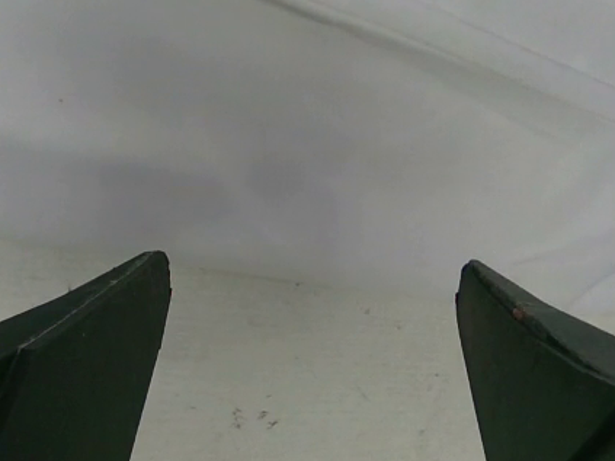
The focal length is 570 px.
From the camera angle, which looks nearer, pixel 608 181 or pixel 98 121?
pixel 98 121

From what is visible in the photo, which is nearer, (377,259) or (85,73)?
(85,73)

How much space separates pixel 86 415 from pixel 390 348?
0.593ft

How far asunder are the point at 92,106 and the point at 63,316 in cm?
10.5

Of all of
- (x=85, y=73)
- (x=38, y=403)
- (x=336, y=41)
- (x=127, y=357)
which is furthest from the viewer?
(x=336, y=41)

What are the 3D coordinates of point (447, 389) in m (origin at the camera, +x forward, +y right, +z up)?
(0.288, 0.070, -0.079)

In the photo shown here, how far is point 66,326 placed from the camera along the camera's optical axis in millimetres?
97

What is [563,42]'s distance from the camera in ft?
0.76

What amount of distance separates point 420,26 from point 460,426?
0.20m

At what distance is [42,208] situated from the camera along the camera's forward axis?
194 mm

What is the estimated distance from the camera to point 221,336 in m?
0.23

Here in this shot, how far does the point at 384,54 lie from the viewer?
21.0 cm

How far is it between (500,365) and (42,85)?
15.6cm

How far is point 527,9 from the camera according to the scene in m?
0.22

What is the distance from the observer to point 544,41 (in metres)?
0.23

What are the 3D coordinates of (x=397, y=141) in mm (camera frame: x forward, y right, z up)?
(226, 36, 35)

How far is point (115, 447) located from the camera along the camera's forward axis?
0.12 meters

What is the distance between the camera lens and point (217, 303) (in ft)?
0.75

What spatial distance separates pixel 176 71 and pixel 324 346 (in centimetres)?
13.2

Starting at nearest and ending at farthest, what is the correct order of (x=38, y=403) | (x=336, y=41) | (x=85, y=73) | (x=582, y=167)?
(x=38, y=403)
(x=85, y=73)
(x=336, y=41)
(x=582, y=167)

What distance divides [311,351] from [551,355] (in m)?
0.17

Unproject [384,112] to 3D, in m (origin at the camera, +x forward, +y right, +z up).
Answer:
(0.219, 0.030, 0.046)
